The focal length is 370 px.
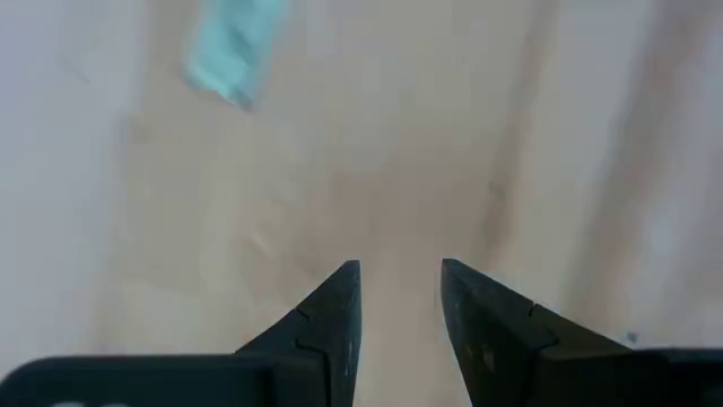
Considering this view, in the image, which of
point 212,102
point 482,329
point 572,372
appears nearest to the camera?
point 572,372

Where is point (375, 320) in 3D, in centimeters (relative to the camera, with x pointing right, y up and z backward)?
(0.6, -5.8, -19.0)

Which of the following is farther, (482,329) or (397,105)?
(397,105)

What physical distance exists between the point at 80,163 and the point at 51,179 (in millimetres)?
21

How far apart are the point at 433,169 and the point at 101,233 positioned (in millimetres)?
182

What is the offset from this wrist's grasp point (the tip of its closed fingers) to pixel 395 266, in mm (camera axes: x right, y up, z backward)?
(6, -10, -74)

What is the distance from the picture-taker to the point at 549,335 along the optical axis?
0.062 metres

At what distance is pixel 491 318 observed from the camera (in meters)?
0.072

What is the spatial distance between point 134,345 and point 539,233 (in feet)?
0.748

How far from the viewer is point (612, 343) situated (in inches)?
2.38

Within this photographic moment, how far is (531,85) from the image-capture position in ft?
0.536

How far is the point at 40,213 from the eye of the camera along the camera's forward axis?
0.201 meters

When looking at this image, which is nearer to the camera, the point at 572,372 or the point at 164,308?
the point at 572,372

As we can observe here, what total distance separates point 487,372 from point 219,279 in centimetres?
15.8

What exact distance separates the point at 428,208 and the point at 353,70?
74 millimetres

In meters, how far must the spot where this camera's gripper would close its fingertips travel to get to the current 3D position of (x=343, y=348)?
0.041

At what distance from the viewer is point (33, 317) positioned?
213 millimetres

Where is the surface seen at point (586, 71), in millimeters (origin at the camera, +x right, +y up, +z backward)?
(98, 60, -160)

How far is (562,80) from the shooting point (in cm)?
16.2

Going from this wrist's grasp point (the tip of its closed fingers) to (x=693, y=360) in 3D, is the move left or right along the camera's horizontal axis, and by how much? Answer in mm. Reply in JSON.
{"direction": "right", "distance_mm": 21}

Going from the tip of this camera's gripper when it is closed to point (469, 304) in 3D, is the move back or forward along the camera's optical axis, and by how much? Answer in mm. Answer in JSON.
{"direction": "back", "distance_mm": 26}

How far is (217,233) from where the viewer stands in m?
0.192

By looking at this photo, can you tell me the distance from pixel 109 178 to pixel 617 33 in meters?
0.255

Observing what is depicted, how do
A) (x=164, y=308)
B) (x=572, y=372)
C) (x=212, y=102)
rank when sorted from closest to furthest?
1. (x=572, y=372)
2. (x=212, y=102)
3. (x=164, y=308)

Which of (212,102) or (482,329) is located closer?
(482,329)

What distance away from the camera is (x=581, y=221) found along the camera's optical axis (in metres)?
0.170

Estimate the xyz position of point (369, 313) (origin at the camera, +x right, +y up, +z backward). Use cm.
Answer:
(0.3, -5.5, -18.9)
